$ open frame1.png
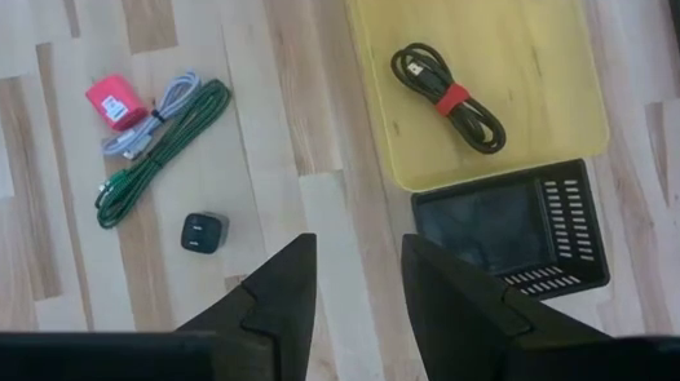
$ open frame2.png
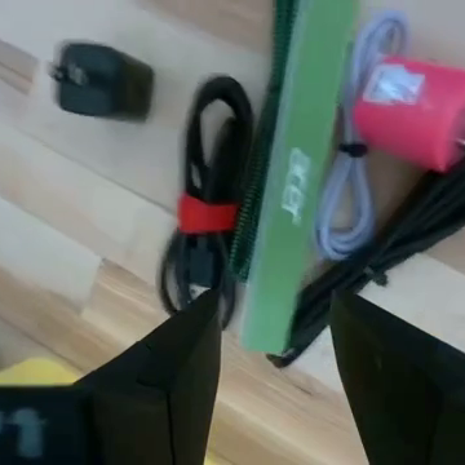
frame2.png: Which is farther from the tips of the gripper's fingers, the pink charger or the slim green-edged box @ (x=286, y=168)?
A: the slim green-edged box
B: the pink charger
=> B
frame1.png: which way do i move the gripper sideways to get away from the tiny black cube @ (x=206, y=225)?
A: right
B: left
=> A
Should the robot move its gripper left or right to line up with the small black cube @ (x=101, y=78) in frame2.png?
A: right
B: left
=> B
